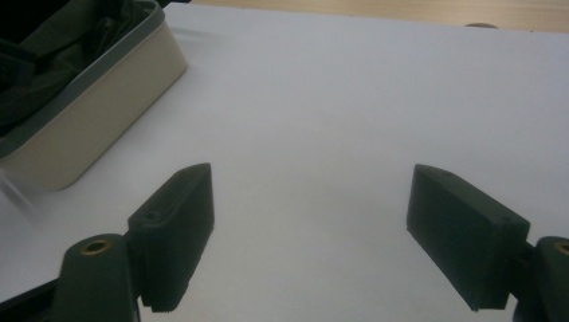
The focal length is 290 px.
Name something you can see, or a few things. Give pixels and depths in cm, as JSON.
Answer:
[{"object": "bin", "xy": [101, 113], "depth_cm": 34.5}]

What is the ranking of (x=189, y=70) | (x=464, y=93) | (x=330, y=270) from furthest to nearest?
(x=189, y=70) → (x=464, y=93) → (x=330, y=270)

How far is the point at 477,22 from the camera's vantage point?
354 millimetres

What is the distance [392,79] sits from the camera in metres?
0.31

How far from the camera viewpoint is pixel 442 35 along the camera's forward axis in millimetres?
332

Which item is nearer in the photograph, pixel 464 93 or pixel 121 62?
pixel 464 93

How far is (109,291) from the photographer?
2.02 inches

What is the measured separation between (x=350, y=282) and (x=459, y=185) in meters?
0.15

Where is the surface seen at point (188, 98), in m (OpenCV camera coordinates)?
(-0.126, -0.085, 0.388)

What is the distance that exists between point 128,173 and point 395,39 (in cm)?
35.4

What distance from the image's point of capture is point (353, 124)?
29.3cm

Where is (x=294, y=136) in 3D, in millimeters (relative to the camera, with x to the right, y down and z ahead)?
(12, -27, 304)

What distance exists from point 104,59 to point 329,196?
291mm

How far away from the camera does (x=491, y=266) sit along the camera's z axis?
6.8cm

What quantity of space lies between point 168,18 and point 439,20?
463 millimetres

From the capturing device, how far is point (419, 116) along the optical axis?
10.95 inches

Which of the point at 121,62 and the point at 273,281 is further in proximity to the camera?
the point at 121,62

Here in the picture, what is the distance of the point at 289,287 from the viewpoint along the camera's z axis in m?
0.22
